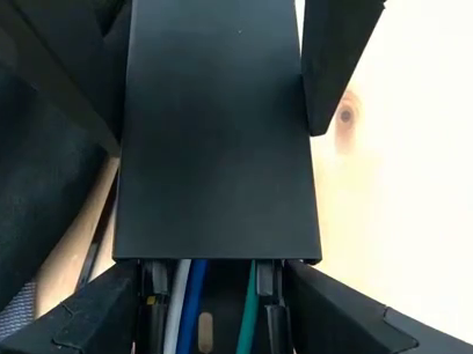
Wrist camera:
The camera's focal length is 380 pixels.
(1) How far is the slotted bar at [223, 318] laterally from where the fingertips are? Answer in mm. Tell me briefly.
Solution: It's 3 millimeters right.
(2) Give me the range from the camera to the slotted bar at [223, 318]. Answer in mm. Tell me briefly.
Solution: 124 millimeters or so.
